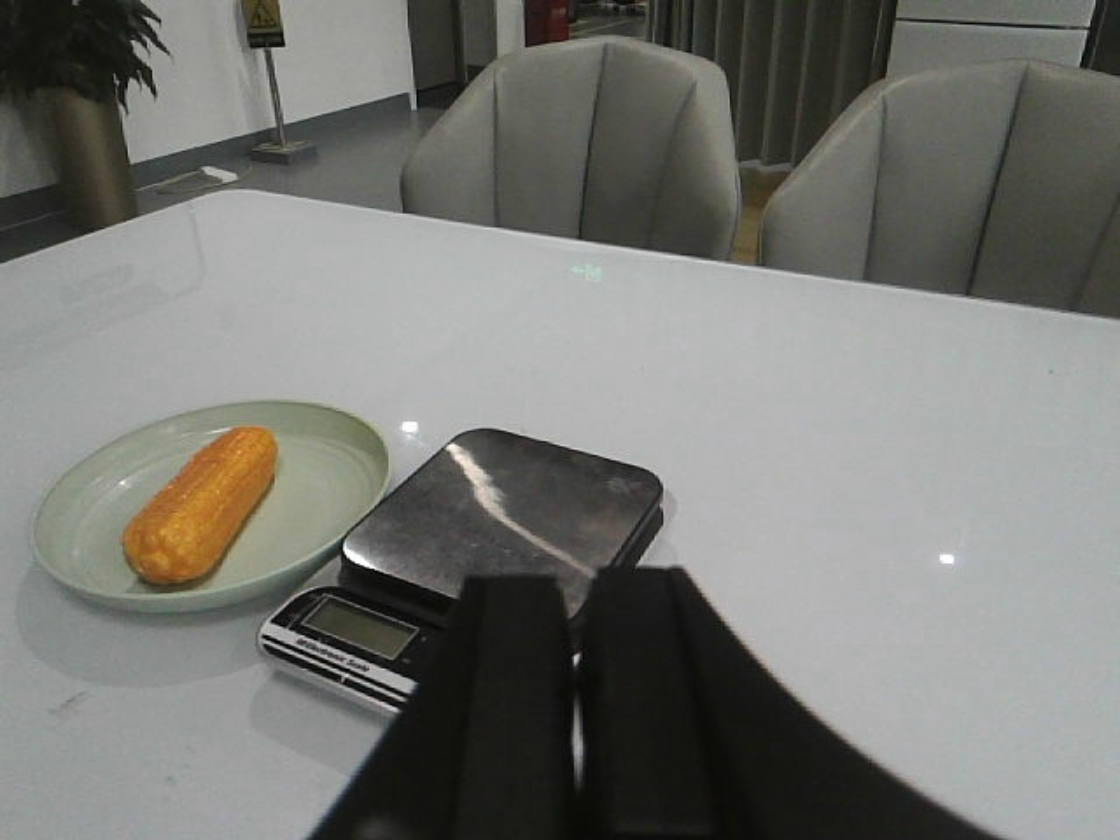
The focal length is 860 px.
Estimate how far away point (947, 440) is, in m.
0.601
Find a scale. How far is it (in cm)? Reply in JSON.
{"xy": [503, 503], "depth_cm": 47.6}
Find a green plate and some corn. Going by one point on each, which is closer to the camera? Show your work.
Green plate: at (333, 464), depth ≈ 56.4 cm
Corn: at (184, 529), depth ≈ 45.5 cm
Compare the depths: 45.5 < 56.4
Closer to the camera: corn
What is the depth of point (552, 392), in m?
0.665
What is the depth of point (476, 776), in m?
0.081
